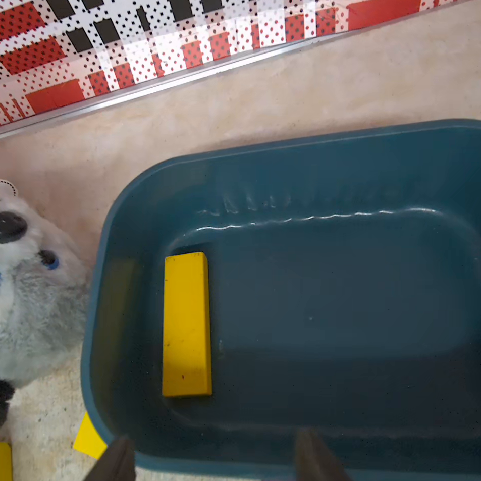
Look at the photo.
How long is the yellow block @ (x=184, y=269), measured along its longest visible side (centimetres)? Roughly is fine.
9 cm
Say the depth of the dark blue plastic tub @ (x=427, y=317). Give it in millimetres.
205 mm
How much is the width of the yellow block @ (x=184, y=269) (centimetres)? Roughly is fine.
3 cm
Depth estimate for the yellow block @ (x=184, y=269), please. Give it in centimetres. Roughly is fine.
24 cm
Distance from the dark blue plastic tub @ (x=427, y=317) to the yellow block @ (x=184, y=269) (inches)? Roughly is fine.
6 in
